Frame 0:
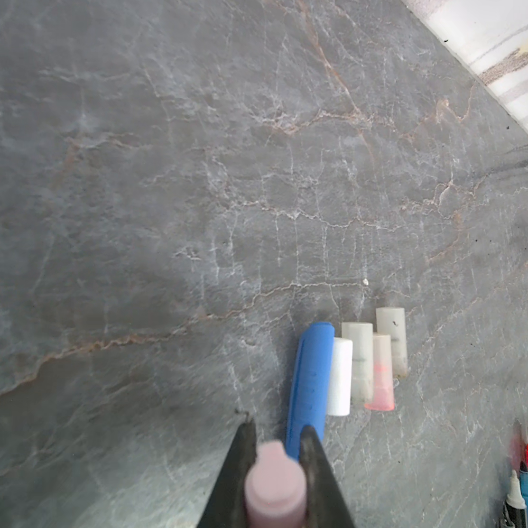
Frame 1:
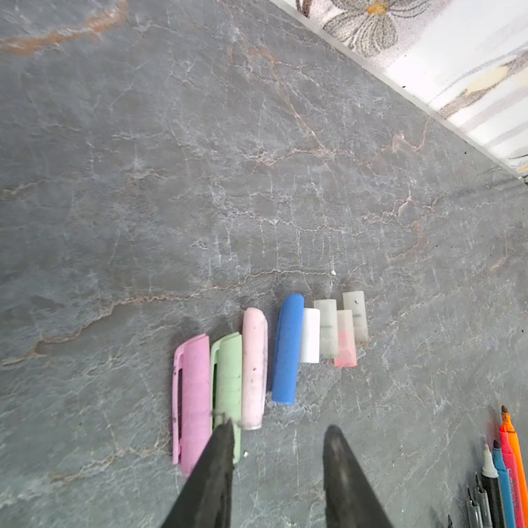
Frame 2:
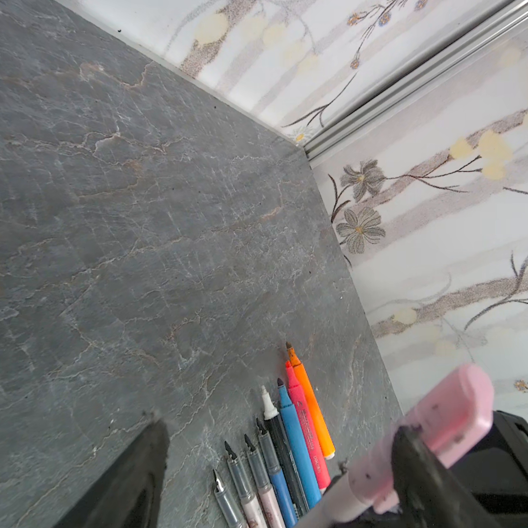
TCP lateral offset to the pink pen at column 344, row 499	right 23 mm
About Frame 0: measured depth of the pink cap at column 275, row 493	67 mm
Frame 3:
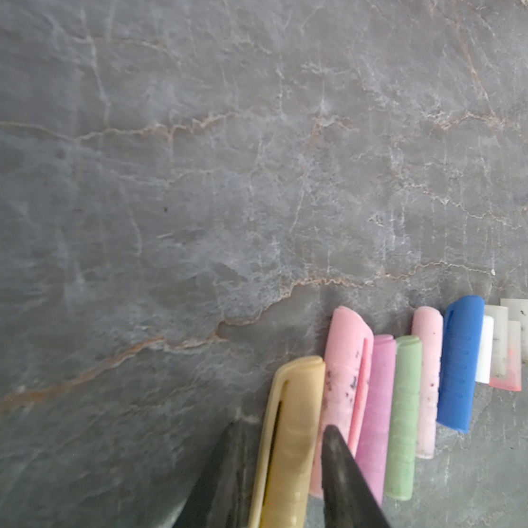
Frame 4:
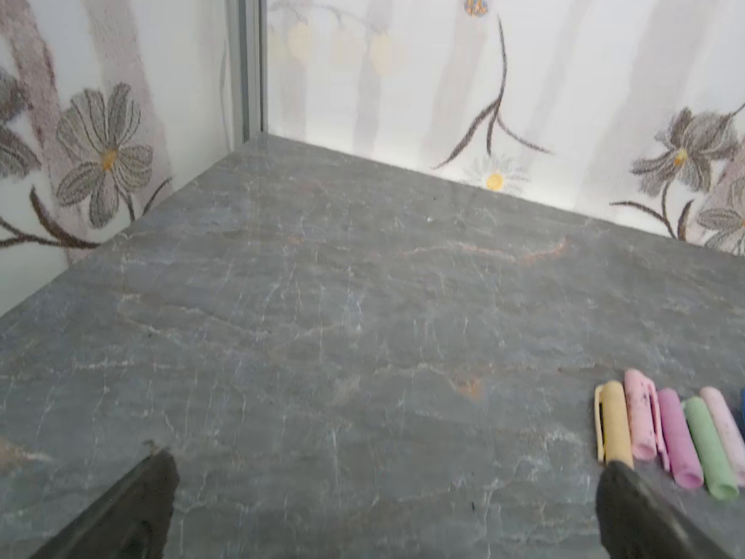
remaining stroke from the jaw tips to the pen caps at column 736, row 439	109 mm
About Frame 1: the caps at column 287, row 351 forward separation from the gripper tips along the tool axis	80 mm
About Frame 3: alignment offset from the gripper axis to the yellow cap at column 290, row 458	right 4 mm; down 9 mm
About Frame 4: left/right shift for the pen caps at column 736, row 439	right 210 mm
